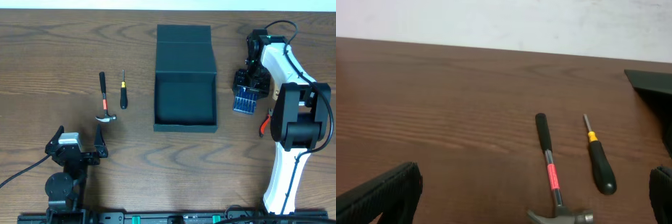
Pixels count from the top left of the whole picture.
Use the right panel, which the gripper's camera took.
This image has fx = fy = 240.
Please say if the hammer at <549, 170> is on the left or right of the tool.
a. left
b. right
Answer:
b. right
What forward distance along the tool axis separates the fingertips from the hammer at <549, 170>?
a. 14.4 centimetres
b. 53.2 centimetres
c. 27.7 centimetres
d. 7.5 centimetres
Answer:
a. 14.4 centimetres
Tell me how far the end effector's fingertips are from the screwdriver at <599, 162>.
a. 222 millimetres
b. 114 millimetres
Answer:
a. 222 millimetres
